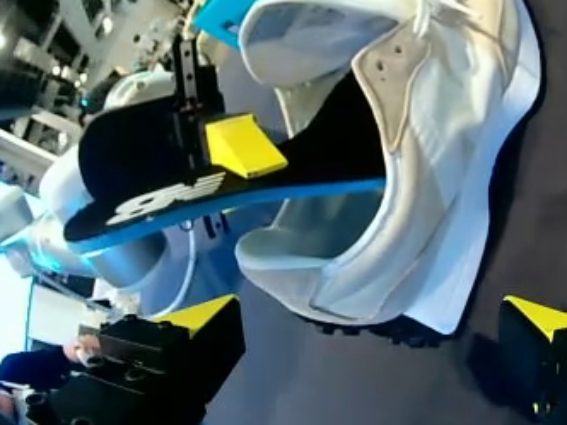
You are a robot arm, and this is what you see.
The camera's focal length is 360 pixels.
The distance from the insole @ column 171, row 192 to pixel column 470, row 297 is 169 millimetres.
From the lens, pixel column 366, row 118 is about 165 millimetres away.
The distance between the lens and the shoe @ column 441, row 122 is 152 millimetres.
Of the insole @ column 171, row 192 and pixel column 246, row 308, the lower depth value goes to the insole @ column 171, row 192.
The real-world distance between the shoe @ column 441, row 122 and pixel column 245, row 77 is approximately 574 millimetres.
